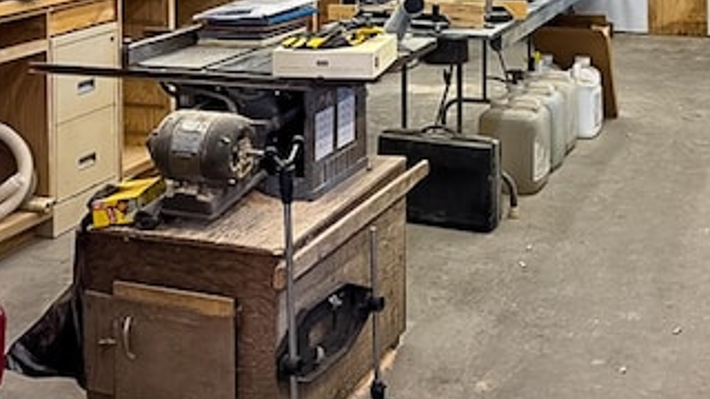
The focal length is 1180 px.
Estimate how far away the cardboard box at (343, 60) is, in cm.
291.2
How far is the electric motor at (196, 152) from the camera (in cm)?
281.6
